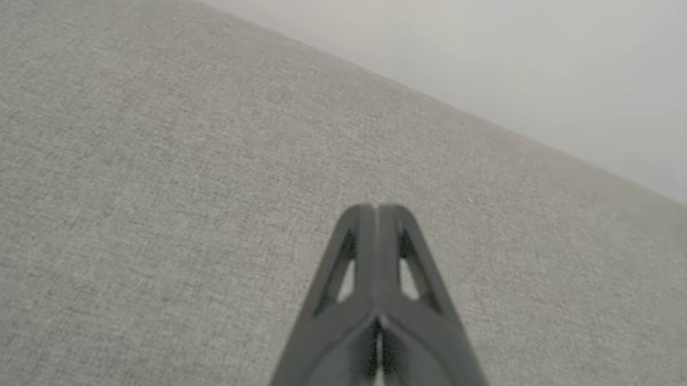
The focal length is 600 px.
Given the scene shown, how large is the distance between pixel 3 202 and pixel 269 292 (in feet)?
0.366

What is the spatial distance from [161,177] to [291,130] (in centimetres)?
9.3

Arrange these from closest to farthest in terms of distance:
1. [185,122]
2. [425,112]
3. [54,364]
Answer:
[54,364] → [185,122] → [425,112]

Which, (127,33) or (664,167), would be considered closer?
(127,33)

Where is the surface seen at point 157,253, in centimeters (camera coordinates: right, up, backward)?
(-7.5, -2.4, -25.4)

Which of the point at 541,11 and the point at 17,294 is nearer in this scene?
the point at 17,294

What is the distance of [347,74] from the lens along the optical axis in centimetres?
46.5

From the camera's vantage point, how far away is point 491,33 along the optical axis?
2.144 feet

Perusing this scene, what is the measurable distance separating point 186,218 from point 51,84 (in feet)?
0.371

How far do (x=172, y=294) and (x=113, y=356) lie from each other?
0.105ft

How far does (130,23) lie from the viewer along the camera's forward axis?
1.298ft

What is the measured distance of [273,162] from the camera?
324 mm

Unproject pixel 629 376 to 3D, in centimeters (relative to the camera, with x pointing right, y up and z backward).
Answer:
(14.2, -9.1, -29.9)

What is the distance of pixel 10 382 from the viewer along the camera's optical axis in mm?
201

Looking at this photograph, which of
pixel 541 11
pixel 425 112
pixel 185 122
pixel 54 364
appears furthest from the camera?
pixel 541 11

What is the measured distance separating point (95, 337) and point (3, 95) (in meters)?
0.147

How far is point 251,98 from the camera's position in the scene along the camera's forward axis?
37.0 cm

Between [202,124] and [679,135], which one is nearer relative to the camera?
[202,124]

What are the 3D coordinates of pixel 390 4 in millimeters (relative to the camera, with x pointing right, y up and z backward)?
(52, 210, -641)

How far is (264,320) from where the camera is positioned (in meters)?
0.248

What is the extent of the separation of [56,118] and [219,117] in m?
0.083

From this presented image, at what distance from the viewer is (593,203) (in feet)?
1.424

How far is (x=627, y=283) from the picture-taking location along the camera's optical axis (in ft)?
1.181
